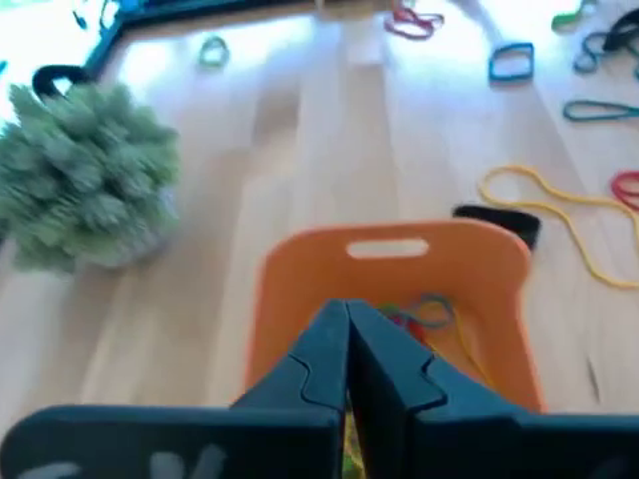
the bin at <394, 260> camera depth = 10.5 inches.
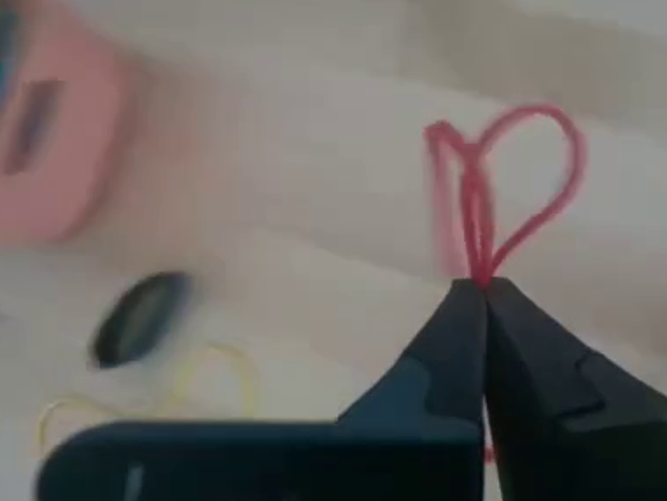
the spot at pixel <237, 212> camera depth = 12.3 inches.
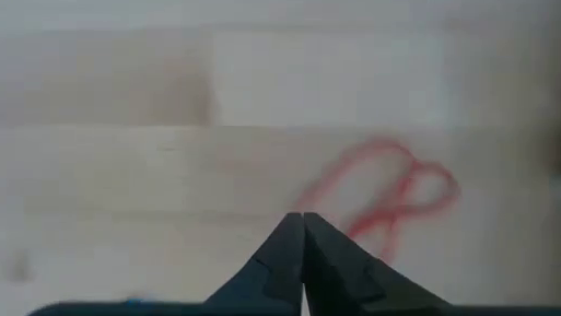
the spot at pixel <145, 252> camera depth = 7.8 inches.
